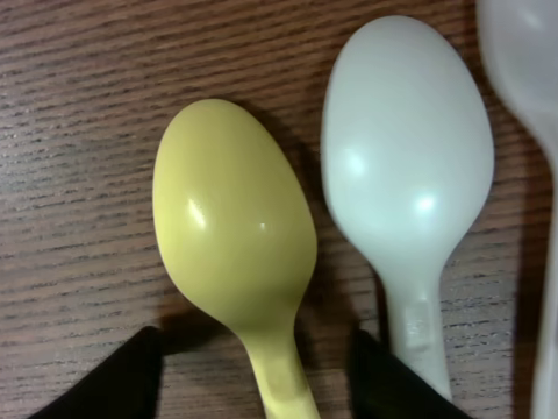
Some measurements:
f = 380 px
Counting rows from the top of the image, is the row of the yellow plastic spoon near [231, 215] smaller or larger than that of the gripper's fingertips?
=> smaller
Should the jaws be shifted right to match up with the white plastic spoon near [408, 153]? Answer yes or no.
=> yes
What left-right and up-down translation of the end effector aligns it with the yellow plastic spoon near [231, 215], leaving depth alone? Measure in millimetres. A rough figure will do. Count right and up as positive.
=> [-4, +39]
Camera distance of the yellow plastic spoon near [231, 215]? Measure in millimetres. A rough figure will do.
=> 74
